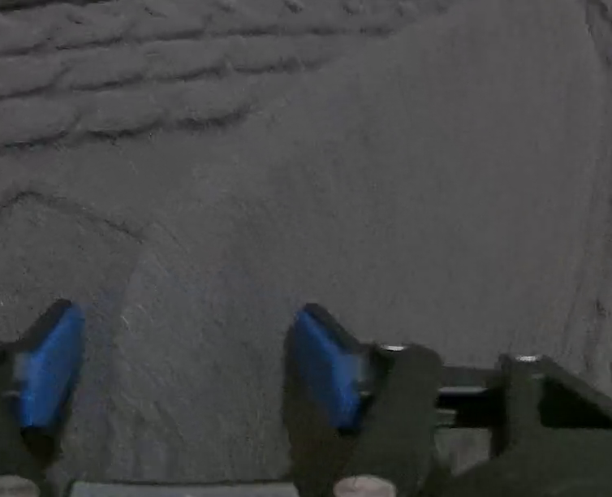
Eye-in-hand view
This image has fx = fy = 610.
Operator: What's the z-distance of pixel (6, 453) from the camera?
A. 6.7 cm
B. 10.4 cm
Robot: A
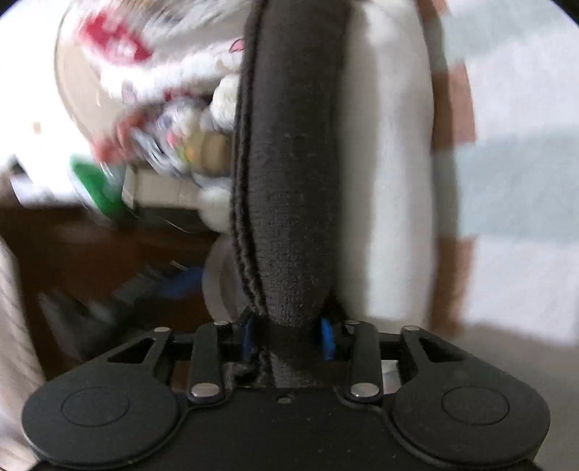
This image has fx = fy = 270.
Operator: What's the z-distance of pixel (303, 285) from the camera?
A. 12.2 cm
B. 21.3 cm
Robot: A
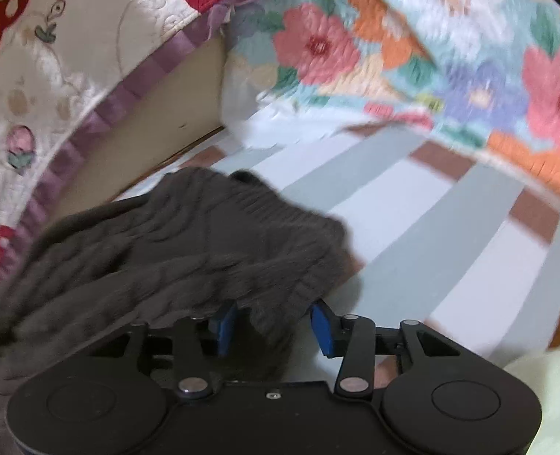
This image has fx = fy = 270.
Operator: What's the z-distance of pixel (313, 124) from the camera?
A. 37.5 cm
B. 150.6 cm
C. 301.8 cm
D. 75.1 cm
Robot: A
